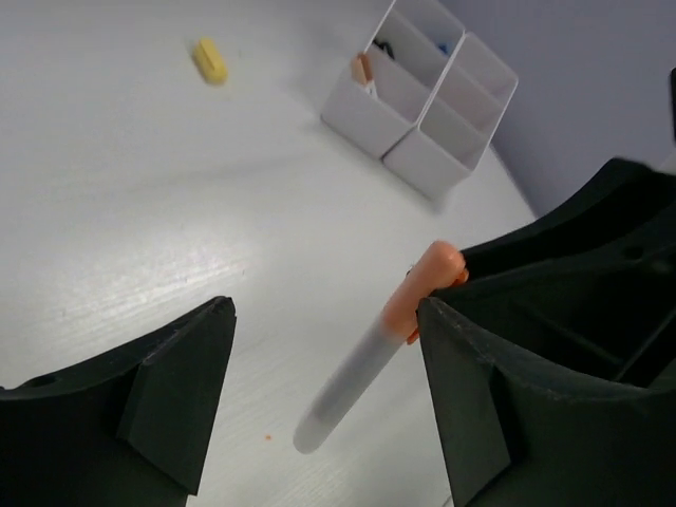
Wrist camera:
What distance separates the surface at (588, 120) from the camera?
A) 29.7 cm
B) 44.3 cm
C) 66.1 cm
C
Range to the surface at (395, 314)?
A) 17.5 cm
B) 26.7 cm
A
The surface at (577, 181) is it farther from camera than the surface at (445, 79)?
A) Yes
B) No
A
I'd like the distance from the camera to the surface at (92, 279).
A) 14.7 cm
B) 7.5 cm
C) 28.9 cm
C
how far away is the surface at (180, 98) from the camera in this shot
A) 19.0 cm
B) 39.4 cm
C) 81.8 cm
B
